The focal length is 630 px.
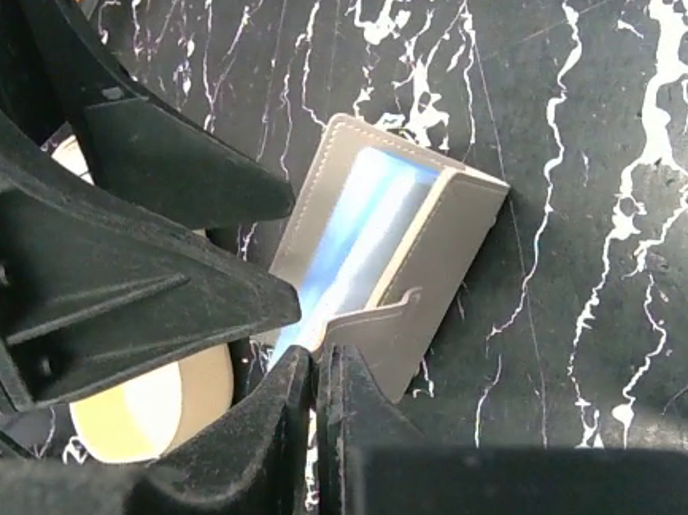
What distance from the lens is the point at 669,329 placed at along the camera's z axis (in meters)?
0.22

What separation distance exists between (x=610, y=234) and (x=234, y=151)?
0.15m

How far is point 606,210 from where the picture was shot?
0.23 metres

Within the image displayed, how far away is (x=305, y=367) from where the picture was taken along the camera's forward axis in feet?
0.42

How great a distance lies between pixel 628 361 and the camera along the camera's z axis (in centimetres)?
22.5

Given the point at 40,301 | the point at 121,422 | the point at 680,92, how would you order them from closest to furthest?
the point at 40,301 → the point at 680,92 → the point at 121,422

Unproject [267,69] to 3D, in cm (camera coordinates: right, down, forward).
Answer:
(-4.0, -10.0, 33.6)

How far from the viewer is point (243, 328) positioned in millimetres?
182

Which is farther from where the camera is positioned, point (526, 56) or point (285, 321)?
point (526, 56)

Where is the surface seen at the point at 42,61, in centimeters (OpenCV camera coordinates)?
(-10.8, -7.0, 22.6)

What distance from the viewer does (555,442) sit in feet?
0.79

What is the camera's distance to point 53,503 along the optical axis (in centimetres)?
3.1

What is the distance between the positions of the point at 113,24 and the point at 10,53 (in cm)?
23.7

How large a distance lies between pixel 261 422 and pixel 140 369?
0.10 m

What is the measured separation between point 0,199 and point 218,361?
0.19 m

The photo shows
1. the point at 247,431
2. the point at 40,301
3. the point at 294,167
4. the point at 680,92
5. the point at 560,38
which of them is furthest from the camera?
the point at 294,167

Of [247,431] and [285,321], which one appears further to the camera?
[285,321]

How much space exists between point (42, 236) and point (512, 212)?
0.17 meters

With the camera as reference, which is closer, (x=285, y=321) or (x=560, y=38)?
(x=285, y=321)

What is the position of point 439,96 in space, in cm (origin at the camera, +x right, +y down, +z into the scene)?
(4.2, -7.0, 27.5)

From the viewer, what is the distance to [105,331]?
0.584 feet

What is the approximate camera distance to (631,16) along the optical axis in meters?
0.23

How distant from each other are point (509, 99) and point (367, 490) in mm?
239
